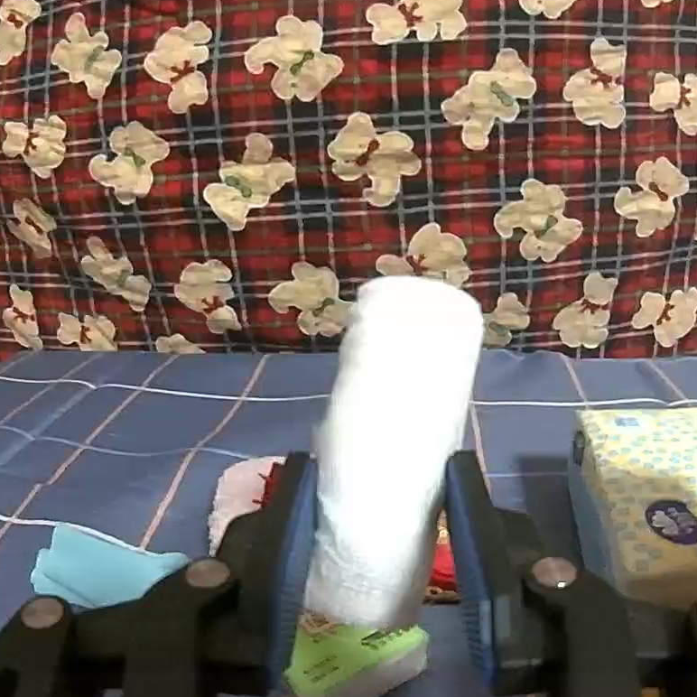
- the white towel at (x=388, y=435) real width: 3 cm
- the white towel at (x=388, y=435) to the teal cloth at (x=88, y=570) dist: 17 cm
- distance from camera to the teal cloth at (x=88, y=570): 19 cm
